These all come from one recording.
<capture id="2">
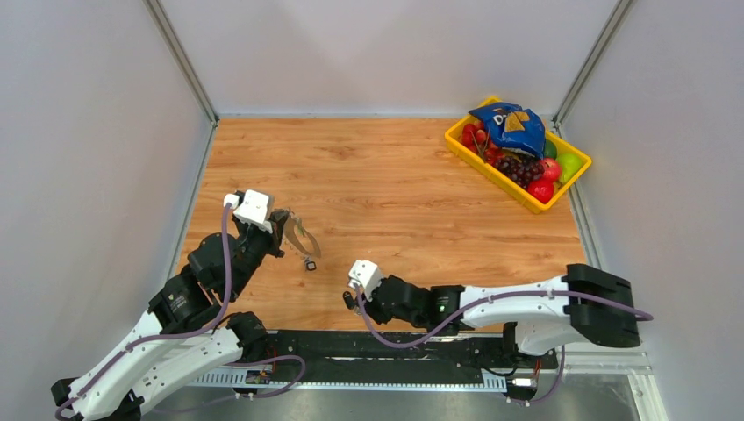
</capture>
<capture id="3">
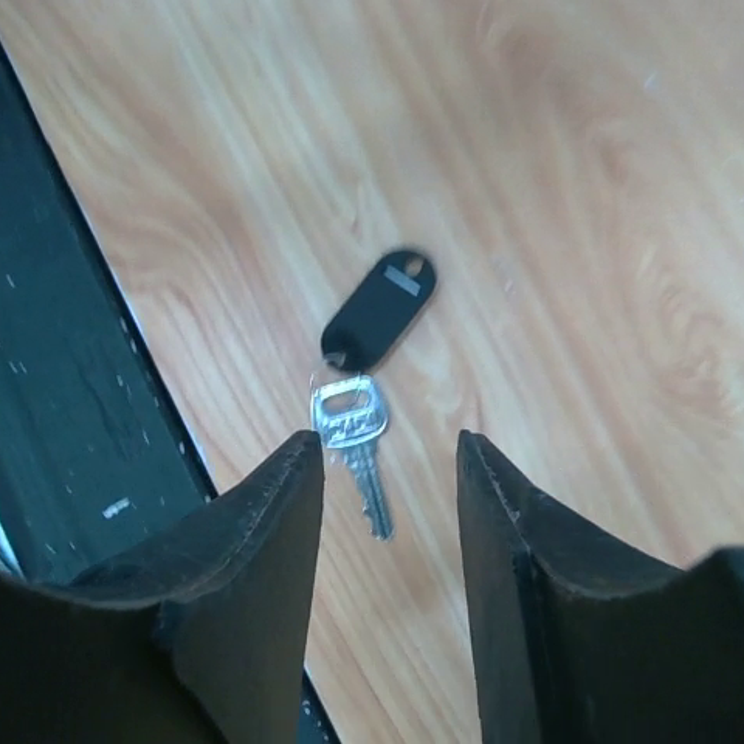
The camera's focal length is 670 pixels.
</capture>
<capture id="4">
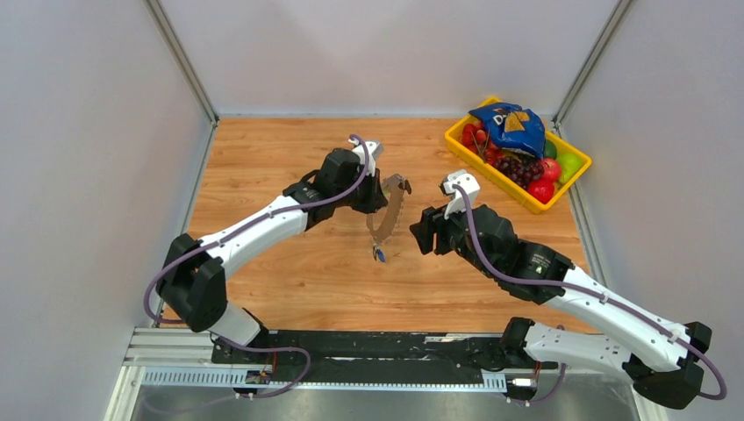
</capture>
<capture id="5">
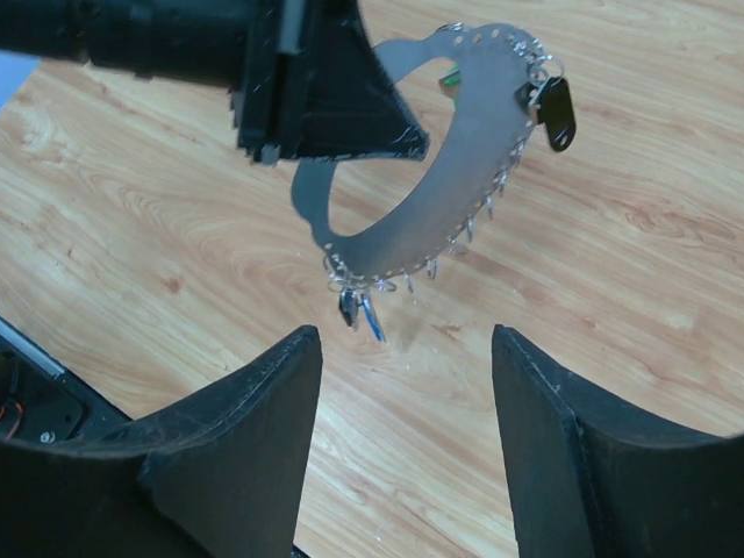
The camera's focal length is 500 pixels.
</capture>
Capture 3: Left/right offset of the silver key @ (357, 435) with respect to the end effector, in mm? Left: 6 mm
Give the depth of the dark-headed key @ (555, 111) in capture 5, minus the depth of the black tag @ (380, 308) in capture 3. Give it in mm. 48 mm
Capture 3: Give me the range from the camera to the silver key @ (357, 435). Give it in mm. ~220 mm
